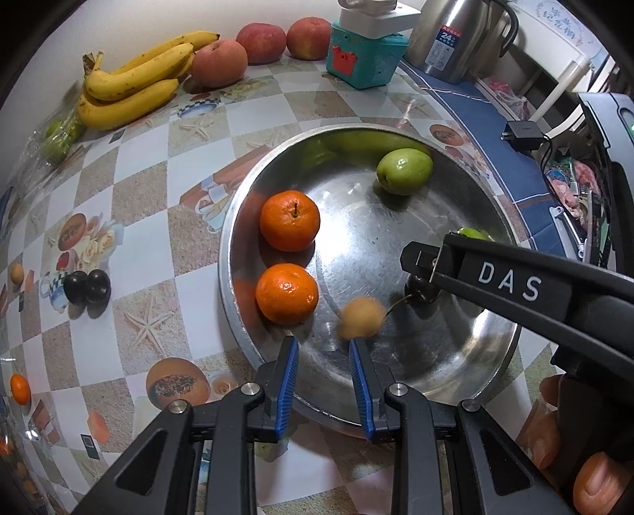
Query: Quick one: the orange at <287, 294> wider than 1 centimetre? Answer yes or no.
Result: Yes
Query: left or right: which way does the steel bowl at <447, 347> go to reach the orange at <287, 294>?
Result: Left
